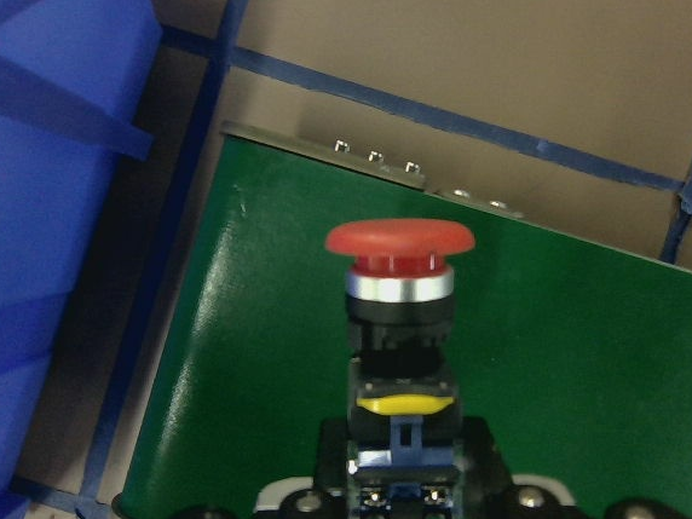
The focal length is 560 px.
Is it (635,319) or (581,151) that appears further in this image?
(581,151)

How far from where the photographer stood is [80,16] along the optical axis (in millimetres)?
190

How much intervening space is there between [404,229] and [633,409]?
0.13 metres

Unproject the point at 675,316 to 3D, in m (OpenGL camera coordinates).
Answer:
(0.124, -0.021, -0.209)

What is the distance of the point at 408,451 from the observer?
0.14m

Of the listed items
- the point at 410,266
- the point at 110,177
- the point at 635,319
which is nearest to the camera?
the point at 410,266

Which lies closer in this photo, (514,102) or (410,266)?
(410,266)

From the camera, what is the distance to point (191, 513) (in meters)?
0.11

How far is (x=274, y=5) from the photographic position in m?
0.28

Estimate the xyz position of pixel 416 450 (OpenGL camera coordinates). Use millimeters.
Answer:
(17, -47, -137)

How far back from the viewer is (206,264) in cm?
21.4

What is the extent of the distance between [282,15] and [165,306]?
0.514 feet

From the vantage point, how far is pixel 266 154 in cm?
21.1

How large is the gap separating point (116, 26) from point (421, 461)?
199 millimetres

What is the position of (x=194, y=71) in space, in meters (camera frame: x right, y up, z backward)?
(-0.075, 0.093, -0.279)

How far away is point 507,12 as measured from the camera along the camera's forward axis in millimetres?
276

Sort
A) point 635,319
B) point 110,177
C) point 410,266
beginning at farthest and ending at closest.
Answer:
point 110,177 → point 635,319 → point 410,266

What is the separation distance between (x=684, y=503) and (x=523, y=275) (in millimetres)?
105

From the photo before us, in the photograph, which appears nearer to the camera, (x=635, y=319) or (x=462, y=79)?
(x=635, y=319)

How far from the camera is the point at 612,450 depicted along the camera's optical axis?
0.687 ft

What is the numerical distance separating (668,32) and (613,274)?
149 mm

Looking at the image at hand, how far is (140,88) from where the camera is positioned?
272 mm

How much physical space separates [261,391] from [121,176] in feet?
0.46
